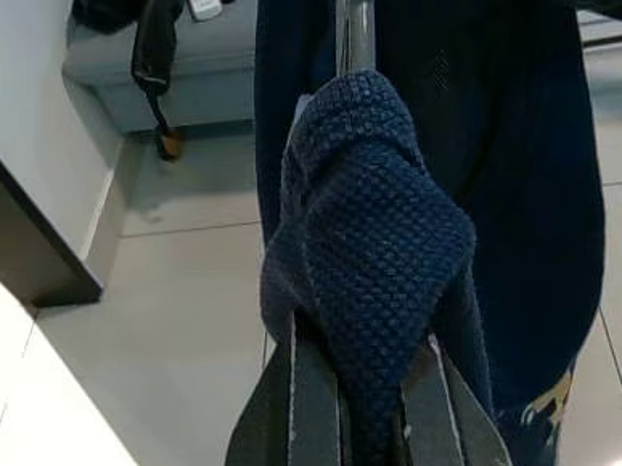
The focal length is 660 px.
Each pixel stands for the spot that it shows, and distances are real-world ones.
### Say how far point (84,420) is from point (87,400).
I'd say 32mm.

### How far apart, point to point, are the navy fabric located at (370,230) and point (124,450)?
1029mm or so.

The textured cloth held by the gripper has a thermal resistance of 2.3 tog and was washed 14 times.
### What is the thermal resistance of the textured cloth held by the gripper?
2.3 tog

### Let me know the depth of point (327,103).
Somewhere near 94mm.

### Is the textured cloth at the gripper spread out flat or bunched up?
The textured cloth is bunched up.

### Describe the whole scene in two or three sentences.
A dark gripper at the bottom of the view is holding a piece of textured navy cloth in front of a metal pole. More dark blue cloth hangs behind it, above a floor of pale tiles. In the upper left, a black item hangs over the edge of a grey padded seat or bench.

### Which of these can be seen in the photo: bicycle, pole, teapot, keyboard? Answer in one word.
Pole

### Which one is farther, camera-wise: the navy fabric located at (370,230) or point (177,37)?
point (177,37)

